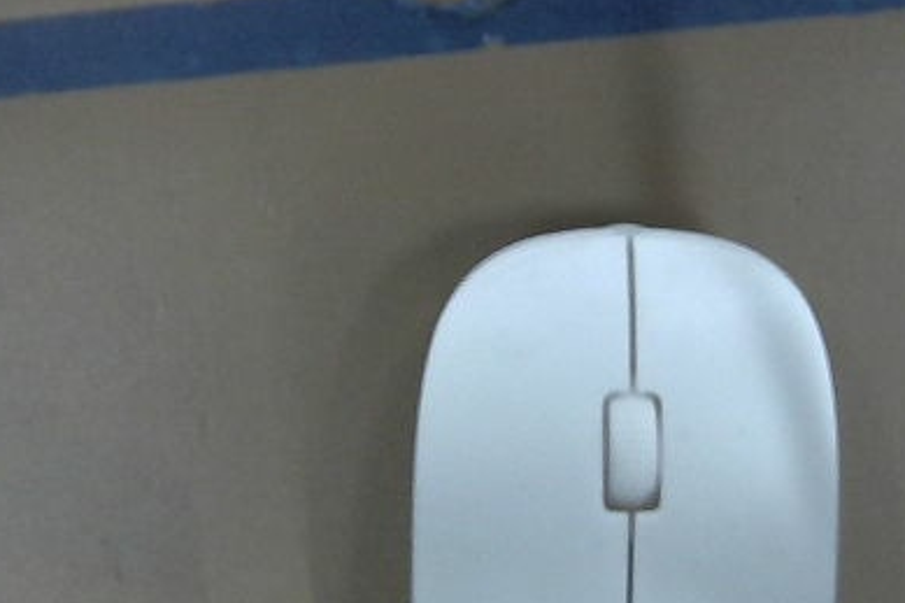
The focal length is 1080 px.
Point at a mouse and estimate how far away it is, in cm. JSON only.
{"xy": [624, 527], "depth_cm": 14.5}
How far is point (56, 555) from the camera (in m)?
0.167
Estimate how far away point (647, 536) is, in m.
0.146
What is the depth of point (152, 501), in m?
0.165
